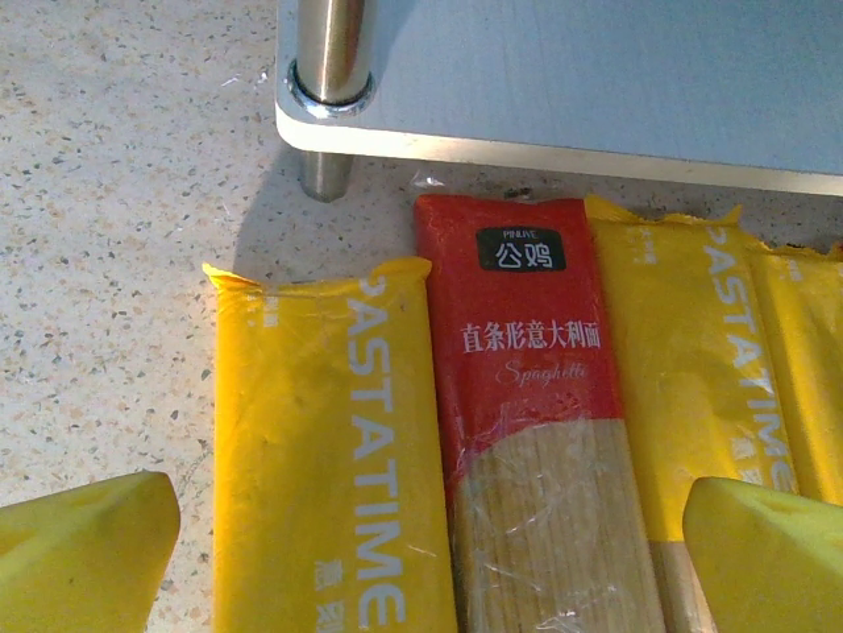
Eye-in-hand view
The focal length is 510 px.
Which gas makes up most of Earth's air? Nitrogen
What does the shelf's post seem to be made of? It seems to be made of shiny metal.
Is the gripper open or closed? The gripper is open, with its fingers wide apart.
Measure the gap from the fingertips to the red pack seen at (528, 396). 11.6 cm
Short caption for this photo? Packs of pasta beside a metal shelf
